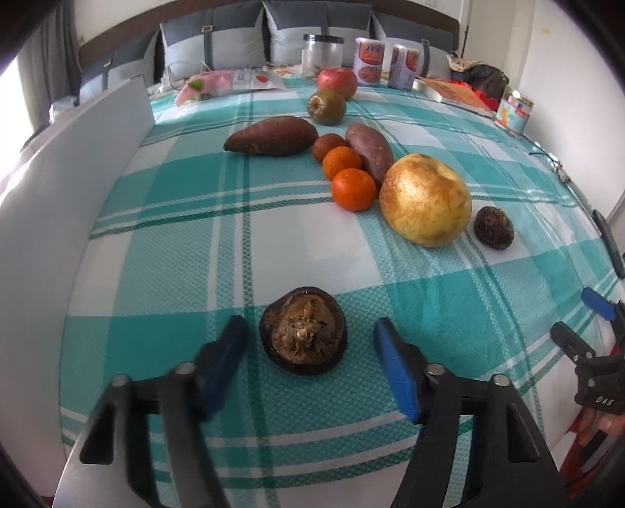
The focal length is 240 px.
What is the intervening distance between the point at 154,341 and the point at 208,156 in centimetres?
18.5

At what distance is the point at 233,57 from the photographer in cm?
80.7

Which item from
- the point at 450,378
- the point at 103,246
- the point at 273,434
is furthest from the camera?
the point at 103,246

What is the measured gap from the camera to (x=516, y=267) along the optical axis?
145 mm

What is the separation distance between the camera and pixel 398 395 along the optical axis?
7.7 centimetres

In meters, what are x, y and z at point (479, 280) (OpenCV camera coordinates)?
(0.117, 0.015, 0.137)

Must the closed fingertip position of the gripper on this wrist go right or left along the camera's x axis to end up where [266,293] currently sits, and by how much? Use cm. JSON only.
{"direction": "left", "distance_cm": 2.3}

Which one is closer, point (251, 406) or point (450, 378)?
point (450, 378)

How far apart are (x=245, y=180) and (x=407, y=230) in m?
0.134

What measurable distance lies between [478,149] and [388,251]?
11.34 inches

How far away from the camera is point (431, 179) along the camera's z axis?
120 mm

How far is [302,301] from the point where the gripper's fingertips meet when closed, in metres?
0.031

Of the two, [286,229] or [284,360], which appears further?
[286,229]

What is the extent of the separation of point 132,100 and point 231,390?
356 mm

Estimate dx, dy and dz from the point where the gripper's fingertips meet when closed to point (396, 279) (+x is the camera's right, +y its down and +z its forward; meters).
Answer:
(0.052, -0.022, 0.005)

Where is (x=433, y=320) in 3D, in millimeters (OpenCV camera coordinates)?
(71, 35, 121)

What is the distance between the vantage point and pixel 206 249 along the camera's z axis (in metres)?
0.147

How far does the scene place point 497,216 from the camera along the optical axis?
0.489 feet

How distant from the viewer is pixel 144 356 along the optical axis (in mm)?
103

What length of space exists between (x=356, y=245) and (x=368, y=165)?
7.3 cm

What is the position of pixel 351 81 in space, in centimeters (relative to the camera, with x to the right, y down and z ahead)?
(6.6, -28.0, 30.1)

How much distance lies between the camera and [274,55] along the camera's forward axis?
86.4 cm

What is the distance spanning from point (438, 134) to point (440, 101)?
0.251m

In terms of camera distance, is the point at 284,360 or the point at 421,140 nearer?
the point at 284,360

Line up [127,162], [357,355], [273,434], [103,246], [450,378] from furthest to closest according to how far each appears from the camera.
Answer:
1. [127,162]
2. [103,246]
3. [357,355]
4. [273,434]
5. [450,378]

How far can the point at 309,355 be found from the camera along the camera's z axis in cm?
9.3

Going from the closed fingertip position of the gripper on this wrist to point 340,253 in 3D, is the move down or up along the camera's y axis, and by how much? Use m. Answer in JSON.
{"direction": "up", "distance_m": 0.038}
